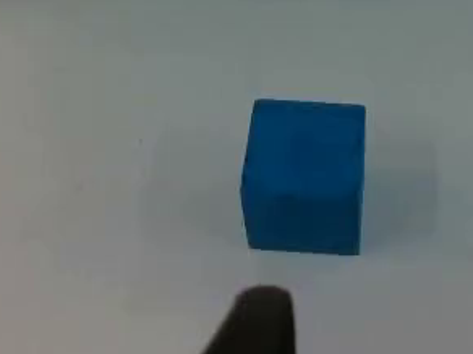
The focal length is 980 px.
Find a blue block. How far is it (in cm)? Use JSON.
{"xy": [303, 154], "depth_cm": 41.5}
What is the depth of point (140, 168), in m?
0.473
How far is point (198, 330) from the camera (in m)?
0.420
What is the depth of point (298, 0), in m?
0.543
